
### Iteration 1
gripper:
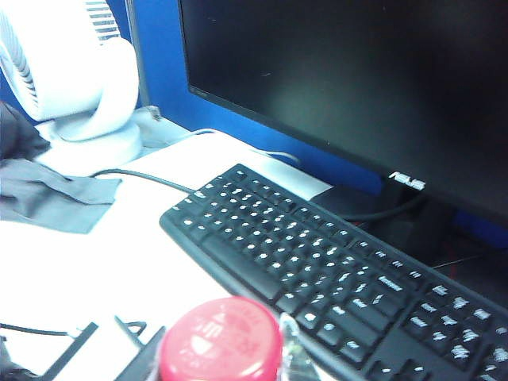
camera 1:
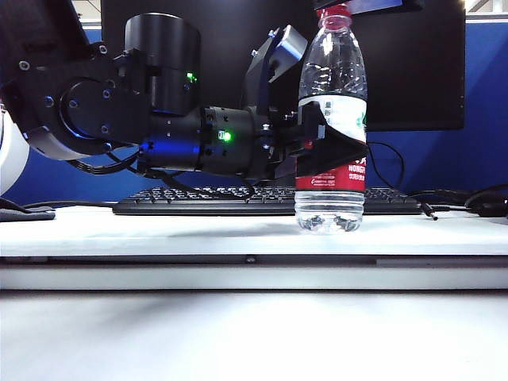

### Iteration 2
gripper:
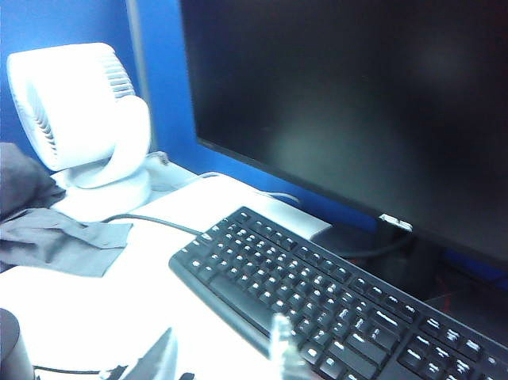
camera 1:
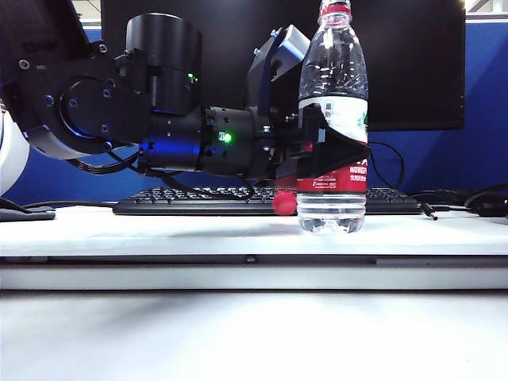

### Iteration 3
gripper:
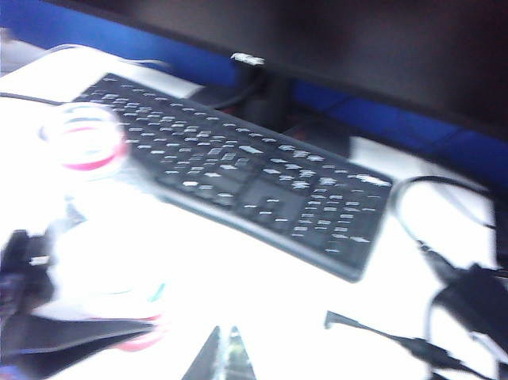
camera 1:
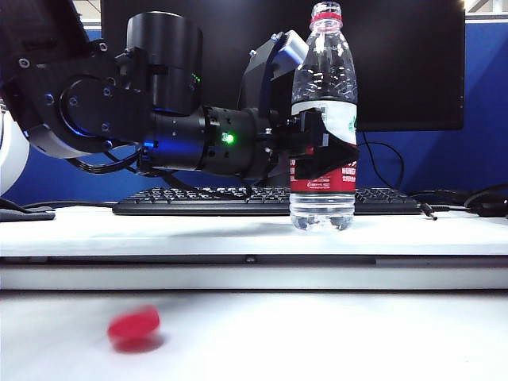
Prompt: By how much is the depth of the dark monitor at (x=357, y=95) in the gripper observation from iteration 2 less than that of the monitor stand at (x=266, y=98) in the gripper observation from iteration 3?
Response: 14.0cm

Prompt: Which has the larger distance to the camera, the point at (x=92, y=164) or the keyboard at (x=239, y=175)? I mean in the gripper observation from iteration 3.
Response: the keyboard at (x=239, y=175)

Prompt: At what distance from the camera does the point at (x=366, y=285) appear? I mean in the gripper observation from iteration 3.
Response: 36.8cm

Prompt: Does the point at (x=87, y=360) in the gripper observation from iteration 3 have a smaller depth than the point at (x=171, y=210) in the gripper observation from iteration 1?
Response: yes

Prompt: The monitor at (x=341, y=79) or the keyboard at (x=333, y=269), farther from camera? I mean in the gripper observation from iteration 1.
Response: the keyboard

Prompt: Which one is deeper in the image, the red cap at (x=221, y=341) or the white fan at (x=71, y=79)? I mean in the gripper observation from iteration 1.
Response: the white fan

